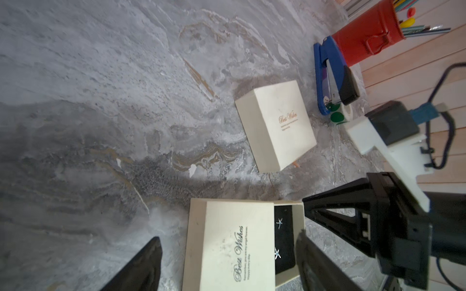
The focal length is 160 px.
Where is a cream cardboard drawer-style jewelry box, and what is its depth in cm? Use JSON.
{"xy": [274, 117], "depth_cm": 19.0}
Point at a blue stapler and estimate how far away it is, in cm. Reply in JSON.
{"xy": [326, 51], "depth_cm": 33.7}
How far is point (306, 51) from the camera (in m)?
0.334
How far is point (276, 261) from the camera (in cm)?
18.0
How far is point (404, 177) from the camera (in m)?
0.145
